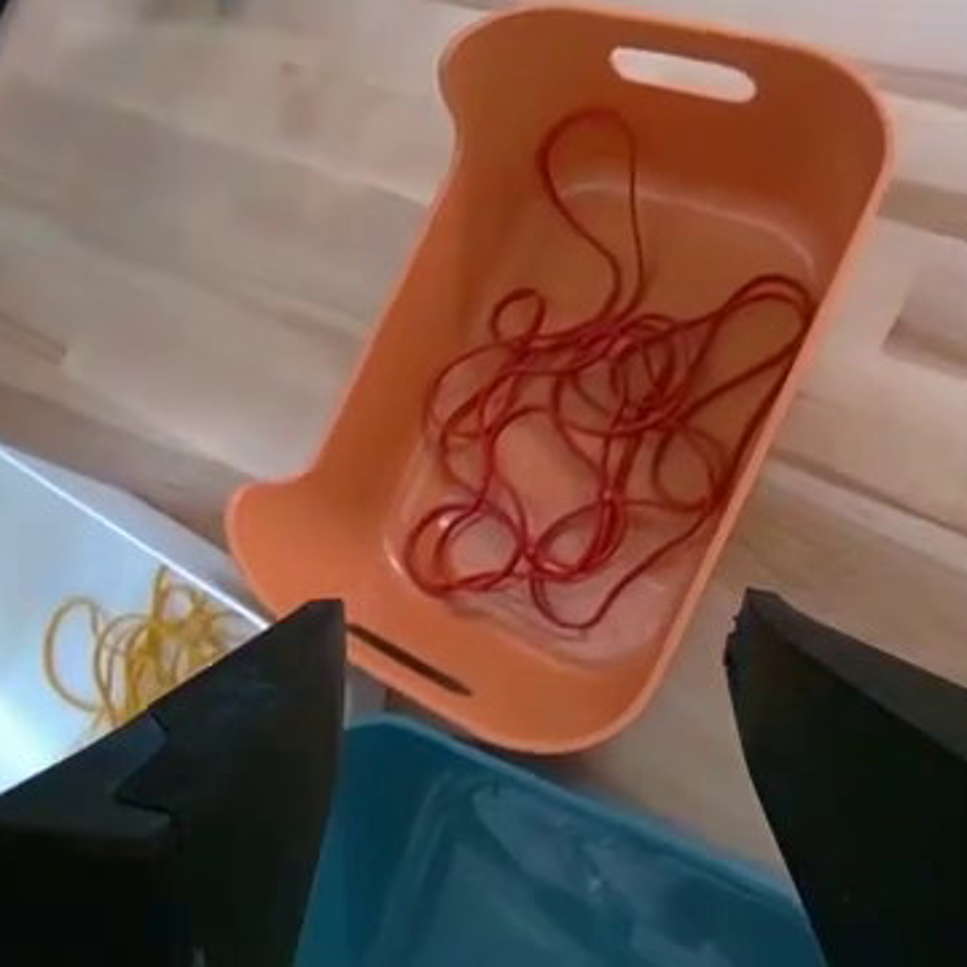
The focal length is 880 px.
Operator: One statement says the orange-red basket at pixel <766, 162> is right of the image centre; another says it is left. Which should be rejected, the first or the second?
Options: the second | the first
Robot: the second
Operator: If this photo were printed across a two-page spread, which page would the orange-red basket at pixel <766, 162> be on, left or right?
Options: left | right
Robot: right
